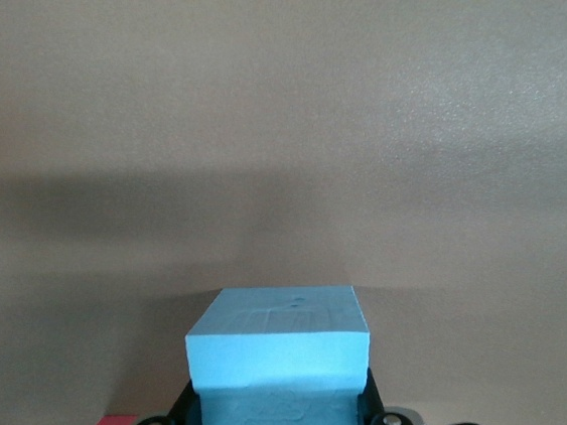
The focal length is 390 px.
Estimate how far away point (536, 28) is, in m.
0.16
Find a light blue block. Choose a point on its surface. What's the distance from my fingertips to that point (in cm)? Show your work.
Where the fingertips would meet: pixel (282, 385), depth ≈ 16.4 cm
Light blue block: pixel (278, 357), depth ≈ 12.9 cm
Forward = object depth − fingertip depth = 12.9 − 16.4 = -3.5 cm
Right of the fingertips ≈ 0.1 cm
Down from the fingertips ≈ -2.2 cm
Distance = √(forward² + right² + down²) = √((-3.5)² + 0.1² + (-2.2)²) = 4.1 cm
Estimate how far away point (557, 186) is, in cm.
17.1
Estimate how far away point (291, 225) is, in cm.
17.7
